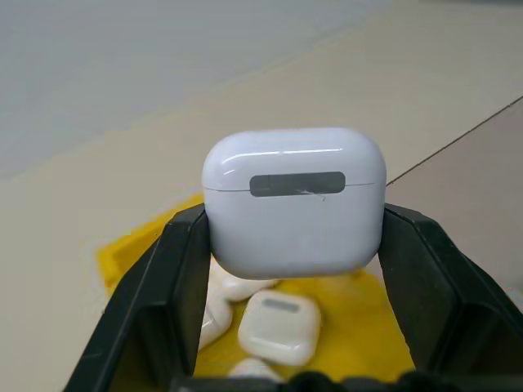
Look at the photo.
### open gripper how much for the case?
48 mm.

